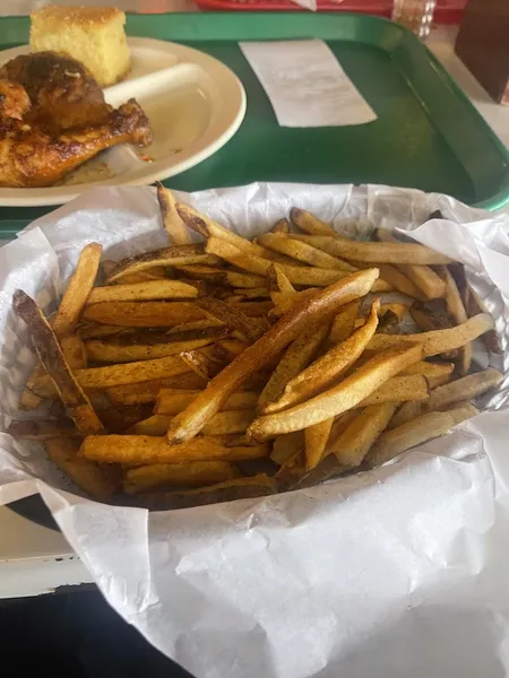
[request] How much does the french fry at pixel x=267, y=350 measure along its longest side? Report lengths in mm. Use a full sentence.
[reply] Judging from the image, the french fry at pixel x=267, y=350 is about 127 mm long.
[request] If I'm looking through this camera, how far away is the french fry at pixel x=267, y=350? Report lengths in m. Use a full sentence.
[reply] From the viewpoint of this photo, the french fry at pixel x=267, y=350 is 0.483 m away.
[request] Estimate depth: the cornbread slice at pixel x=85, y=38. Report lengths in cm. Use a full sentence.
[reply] The camera is separated from the cornbread slice at pixel x=85, y=38 by 68.3 cm.
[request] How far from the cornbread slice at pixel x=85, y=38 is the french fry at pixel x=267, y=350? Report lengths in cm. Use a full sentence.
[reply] Going straight from the french fry at pixel x=267, y=350 to the cornbread slice at pixel x=85, y=38 covers 31.1 cm.
